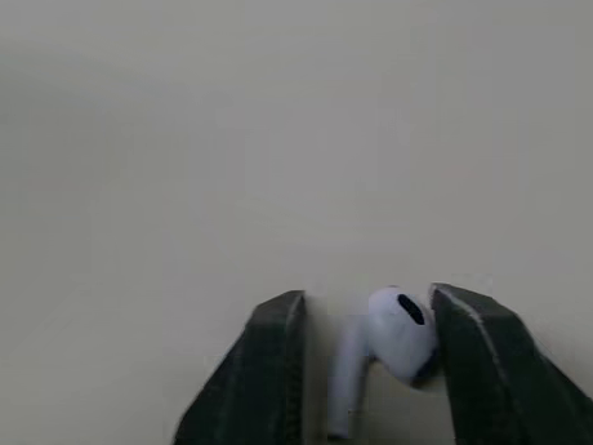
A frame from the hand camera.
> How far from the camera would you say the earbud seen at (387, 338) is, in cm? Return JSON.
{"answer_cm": 9.0}
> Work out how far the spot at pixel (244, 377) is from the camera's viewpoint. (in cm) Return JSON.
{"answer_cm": 6.8}
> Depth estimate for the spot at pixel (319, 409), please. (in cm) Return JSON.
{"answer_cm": 8.9}
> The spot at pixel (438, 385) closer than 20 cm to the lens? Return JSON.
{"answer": true}
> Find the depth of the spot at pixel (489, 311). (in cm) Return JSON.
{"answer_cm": 7.7}
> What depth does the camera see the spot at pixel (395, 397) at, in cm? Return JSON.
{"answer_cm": 9.0}
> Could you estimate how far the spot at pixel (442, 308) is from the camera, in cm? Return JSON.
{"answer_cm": 8.7}
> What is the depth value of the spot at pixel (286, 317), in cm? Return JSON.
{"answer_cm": 7.9}
